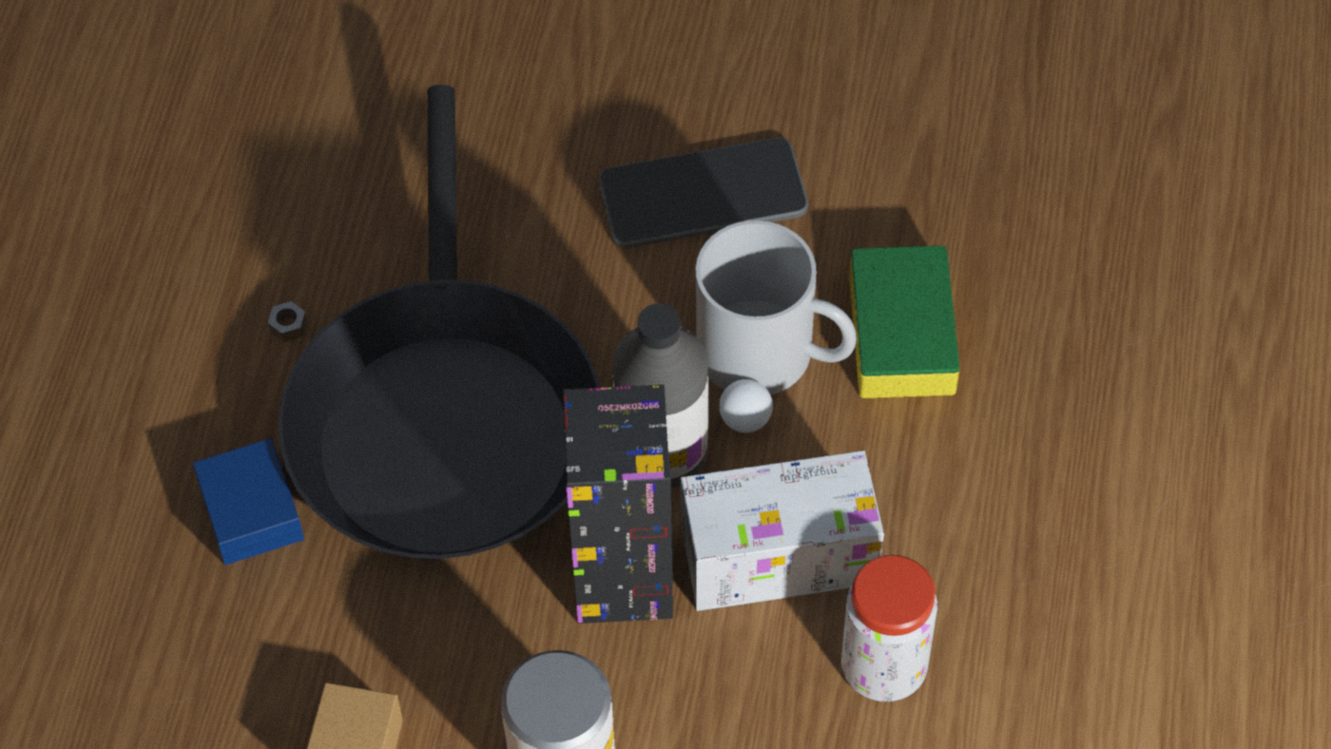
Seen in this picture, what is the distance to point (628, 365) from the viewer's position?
6.438 feet

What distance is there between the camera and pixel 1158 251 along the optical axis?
7.140ft

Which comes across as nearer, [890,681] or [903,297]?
[890,681]

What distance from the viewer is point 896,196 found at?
220.7 centimetres

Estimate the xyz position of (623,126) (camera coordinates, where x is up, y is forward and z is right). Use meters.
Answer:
(0.200, 2.246, -0.034)

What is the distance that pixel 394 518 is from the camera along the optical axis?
2054 millimetres

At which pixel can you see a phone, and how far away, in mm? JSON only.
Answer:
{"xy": [702, 192], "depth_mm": 2201}

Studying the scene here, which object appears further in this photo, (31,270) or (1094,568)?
(31,270)

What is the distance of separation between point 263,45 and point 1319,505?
0.925m

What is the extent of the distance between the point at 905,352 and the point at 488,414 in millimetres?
318

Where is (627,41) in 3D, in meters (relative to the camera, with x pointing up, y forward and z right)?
(0.275, 2.292, -0.031)

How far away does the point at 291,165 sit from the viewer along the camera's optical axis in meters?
2.229

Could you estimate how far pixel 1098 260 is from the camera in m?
2.172

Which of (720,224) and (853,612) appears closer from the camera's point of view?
(853,612)

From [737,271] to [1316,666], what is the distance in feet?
1.695

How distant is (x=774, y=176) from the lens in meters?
2.208

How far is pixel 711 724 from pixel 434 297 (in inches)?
15.77

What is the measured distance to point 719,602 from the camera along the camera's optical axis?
2.009 m
